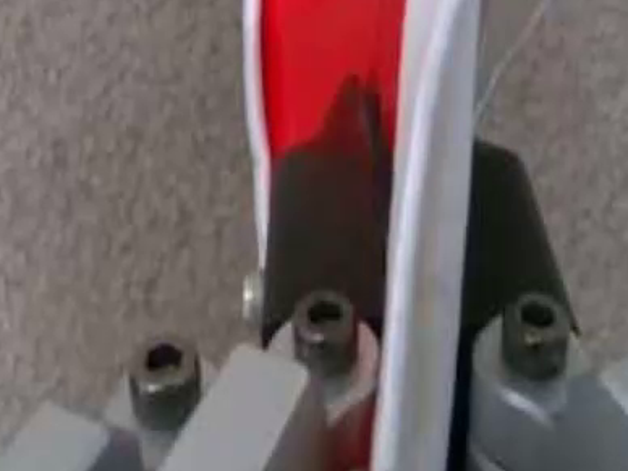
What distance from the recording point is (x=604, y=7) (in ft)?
0.50

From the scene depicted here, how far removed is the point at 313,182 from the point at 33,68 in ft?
0.28

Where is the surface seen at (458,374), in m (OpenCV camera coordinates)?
(0.018, 0.013, 0.101)

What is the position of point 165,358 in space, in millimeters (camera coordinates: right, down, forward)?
(-18, 11, 99)

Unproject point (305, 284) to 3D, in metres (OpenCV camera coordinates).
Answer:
(-0.001, 0.005, 0.105)

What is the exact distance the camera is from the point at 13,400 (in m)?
0.17

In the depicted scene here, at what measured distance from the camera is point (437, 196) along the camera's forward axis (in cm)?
9.5

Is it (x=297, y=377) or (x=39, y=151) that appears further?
(x=39, y=151)

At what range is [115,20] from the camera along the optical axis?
17.4 centimetres

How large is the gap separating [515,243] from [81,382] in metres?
0.10

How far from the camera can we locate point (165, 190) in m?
0.17

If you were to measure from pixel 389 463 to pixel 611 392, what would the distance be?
0.99 inches

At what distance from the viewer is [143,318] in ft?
0.56

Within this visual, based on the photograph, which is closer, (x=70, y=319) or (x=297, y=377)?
(x=297, y=377)

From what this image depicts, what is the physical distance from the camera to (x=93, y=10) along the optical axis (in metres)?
0.17

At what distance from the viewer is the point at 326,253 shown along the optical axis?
0.11 meters

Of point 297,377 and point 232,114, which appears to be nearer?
point 297,377

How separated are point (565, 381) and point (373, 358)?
23 millimetres

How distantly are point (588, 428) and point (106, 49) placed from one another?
0.12 m

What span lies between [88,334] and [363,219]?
3.19 inches

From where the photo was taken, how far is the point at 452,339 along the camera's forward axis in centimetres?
9.7
